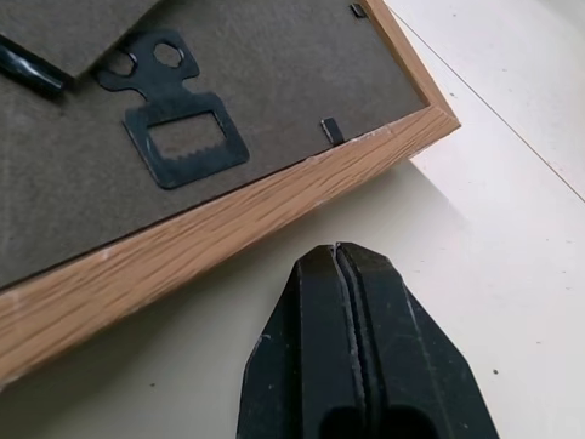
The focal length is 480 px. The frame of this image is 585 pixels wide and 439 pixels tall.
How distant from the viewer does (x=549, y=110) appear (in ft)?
0.793

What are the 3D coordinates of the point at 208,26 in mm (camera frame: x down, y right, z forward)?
(-44, -19, 107)

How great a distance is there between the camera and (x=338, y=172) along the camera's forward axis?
11.1cm

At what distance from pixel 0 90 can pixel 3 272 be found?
29 millimetres

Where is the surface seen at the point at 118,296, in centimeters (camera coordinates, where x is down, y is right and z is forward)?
(1.1, -2.5, 7.0)

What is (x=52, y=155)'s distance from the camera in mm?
73

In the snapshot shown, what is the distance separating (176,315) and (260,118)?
45 millimetres

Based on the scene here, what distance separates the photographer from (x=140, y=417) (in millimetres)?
76

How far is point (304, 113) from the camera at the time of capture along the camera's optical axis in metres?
0.115

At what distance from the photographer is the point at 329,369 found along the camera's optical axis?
62mm

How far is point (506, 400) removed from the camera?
0.368ft

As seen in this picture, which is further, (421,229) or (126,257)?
(421,229)

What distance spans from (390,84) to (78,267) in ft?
0.351

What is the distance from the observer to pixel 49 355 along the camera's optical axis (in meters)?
0.061

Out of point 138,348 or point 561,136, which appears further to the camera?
point 561,136

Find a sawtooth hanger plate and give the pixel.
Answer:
[175,123]

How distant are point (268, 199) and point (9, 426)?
0.057 meters

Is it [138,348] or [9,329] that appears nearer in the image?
[9,329]
